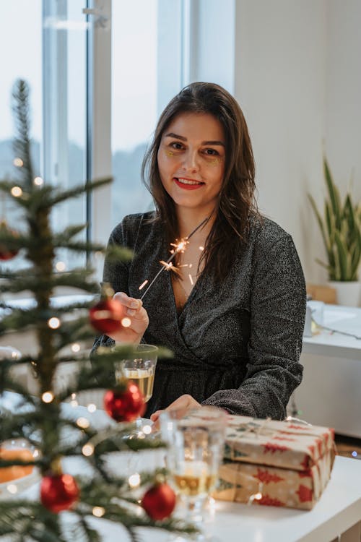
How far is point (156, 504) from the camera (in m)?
0.918
